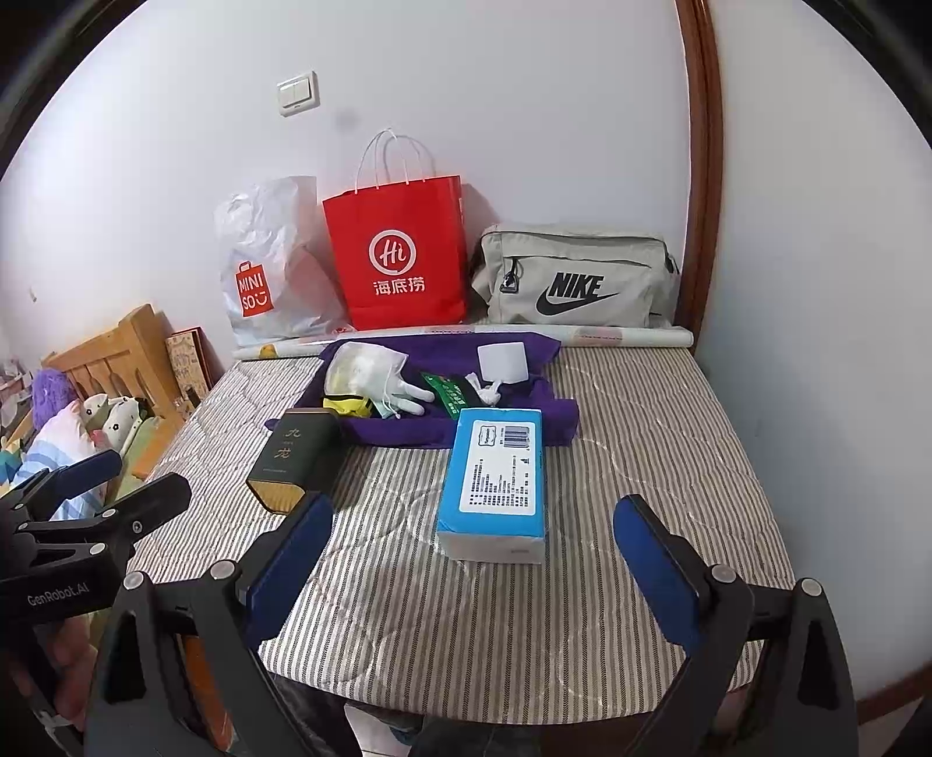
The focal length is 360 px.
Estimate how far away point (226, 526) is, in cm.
34.1
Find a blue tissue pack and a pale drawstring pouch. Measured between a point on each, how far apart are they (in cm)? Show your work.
Blue tissue pack: at (495, 484), depth ≈ 31.0 cm
Pale drawstring pouch: at (360, 364), depth ≈ 46.7 cm
Difference across the image ≈ 20.9 cm
Depth difference = 46.7 − 31.0 = 15.7 cm
Straight-line distance = √(difference across the image² + depth difference²) = √(20.9² + 15.7²) = 26.1 cm
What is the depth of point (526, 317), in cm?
59.8
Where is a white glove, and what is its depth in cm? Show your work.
Position in the image: (407, 396)
Edge pixels: (374, 403), (393, 350)
Apparent size = √((393 − 374)² + (403 − 350)²) = 56 px
True size ≈ 7.6 cm
Distance from the camera = focal length × true size ÷ apparent size = 360 × 7.6 ÷ 56 = 48.9 cm
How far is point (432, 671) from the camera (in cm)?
23.0
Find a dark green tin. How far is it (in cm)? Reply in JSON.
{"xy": [293, 457], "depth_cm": 34.4}
